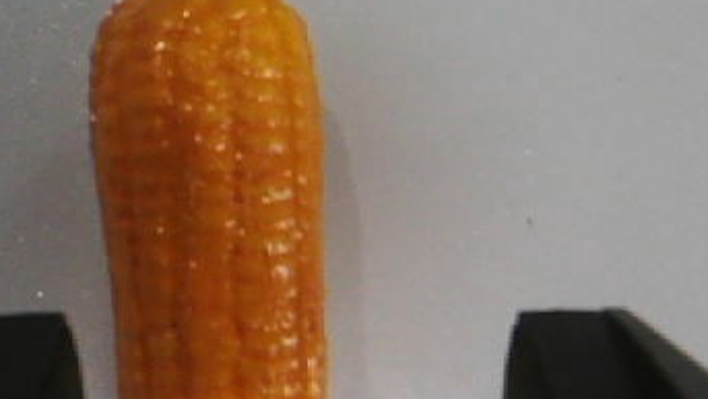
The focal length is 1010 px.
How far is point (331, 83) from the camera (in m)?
0.223
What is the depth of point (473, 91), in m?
0.226
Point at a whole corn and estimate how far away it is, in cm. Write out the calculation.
Pixel: (207, 141)
Edge pixels: (114, 300), (323, 293)
Span in the image = sqrt((323 - 114)^2 + (300 - 293)^2) = 209 px
Physical span: about 3.7 cm
Distance from the camera = focal length * physical span / span in the image = 1010 * 3.7 / 209 = 17.9 cm
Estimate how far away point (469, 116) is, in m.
0.226
